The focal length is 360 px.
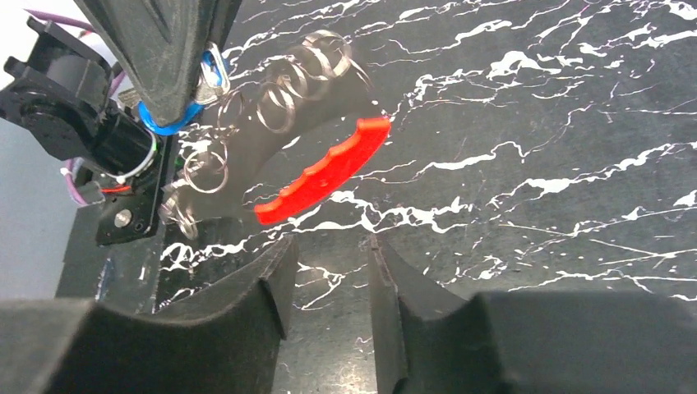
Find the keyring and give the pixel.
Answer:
(218, 72)

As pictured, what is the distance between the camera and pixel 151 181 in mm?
381

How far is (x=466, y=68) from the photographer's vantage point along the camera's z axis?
0.331 m

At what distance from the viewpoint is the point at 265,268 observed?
0.102 meters

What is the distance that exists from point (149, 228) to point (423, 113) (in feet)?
0.950

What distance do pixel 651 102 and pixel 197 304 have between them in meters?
0.340

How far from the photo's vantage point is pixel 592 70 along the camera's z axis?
0.963 ft

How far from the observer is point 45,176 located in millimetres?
447

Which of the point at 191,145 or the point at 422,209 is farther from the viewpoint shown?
the point at 191,145

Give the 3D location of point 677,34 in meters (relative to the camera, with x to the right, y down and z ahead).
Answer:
(0.265, -0.134, 0.285)

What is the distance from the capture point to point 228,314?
0.067 meters

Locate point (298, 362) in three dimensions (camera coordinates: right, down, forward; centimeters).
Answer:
(-3.7, 11.9, 26.0)

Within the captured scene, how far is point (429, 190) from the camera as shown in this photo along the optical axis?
0.290m

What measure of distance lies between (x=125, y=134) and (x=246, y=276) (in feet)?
1.102

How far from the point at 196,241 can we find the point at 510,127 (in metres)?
0.297

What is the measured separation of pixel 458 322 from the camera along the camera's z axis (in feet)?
0.136

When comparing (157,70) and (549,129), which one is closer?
(157,70)

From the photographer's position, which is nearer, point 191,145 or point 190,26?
point 190,26
